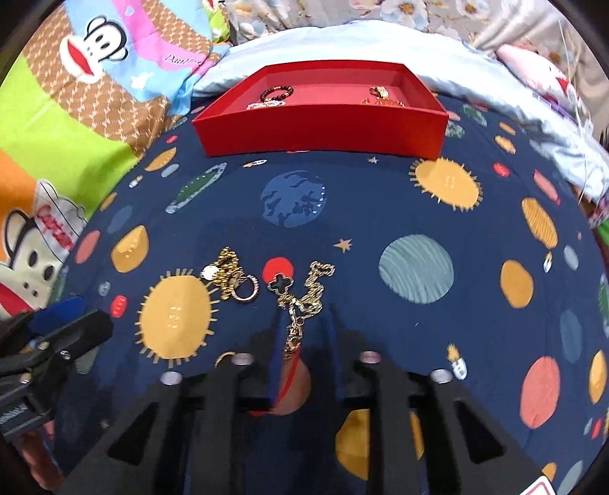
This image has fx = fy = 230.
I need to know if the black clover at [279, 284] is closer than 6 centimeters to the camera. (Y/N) N
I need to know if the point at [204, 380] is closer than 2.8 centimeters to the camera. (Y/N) N
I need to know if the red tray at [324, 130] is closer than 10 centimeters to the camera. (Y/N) N
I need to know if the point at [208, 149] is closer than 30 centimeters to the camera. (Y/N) Y
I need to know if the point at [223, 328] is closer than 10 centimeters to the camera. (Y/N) N
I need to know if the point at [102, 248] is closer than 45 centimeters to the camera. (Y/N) Y
